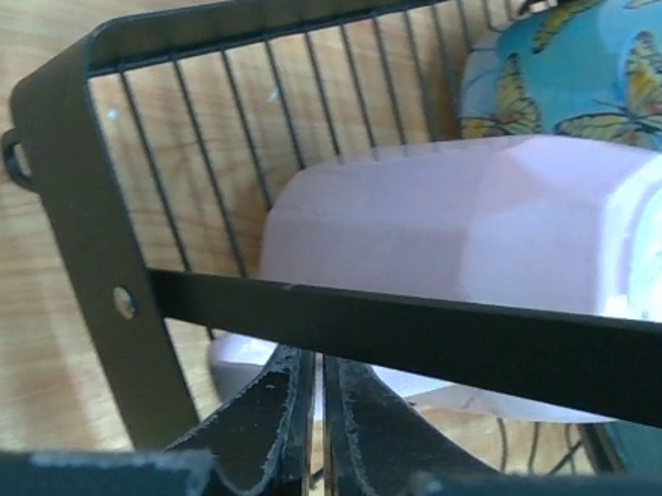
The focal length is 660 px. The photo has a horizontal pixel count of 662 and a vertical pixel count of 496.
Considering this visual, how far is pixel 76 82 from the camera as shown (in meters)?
0.133

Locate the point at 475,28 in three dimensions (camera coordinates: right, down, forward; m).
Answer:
(0.070, -0.107, 0.321)

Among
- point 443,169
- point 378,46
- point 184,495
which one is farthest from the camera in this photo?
point 378,46

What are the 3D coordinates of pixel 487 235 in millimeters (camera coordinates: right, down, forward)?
(35, -3, 147)

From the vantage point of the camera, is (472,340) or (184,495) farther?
(472,340)

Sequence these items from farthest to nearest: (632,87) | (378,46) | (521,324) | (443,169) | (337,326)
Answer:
(378,46) > (632,87) > (443,169) > (337,326) > (521,324)

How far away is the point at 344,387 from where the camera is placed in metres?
0.102

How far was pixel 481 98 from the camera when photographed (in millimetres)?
283

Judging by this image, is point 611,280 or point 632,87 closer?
point 611,280

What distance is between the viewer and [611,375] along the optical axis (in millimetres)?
79

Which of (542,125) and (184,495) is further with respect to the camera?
(542,125)

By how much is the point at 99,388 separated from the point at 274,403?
0.426 ft

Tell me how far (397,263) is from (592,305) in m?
0.045

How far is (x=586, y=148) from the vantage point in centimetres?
15.8

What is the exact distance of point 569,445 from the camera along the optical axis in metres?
0.378

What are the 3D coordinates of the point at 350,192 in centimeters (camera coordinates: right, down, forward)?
(0.5, -1.5, 17.9)

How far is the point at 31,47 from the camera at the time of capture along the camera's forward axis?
0.624ft

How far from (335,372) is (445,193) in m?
0.065

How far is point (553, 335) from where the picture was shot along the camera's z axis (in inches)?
3.28

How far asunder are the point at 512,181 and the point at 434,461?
9.1cm

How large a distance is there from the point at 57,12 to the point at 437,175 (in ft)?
0.406

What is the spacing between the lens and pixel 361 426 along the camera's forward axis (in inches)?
3.41

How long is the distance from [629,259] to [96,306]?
128mm
